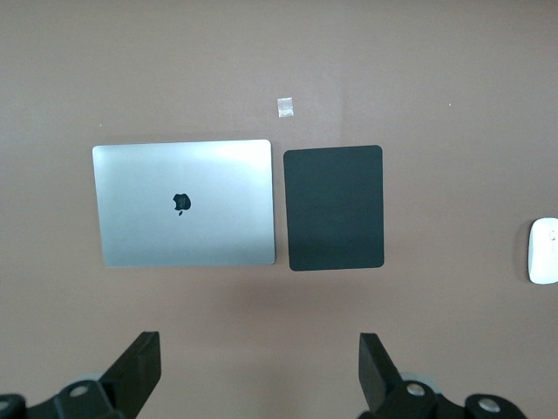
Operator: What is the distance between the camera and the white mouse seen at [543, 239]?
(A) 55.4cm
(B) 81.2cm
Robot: (A)
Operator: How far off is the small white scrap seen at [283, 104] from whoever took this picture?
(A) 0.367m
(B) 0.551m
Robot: (B)
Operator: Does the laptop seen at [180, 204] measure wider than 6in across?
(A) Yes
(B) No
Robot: (A)
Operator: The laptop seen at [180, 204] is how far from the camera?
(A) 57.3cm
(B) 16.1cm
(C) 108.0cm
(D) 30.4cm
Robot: (A)
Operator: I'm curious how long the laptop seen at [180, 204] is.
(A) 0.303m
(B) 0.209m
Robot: (A)
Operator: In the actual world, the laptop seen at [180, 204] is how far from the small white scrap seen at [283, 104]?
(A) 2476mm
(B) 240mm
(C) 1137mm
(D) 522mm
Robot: (B)
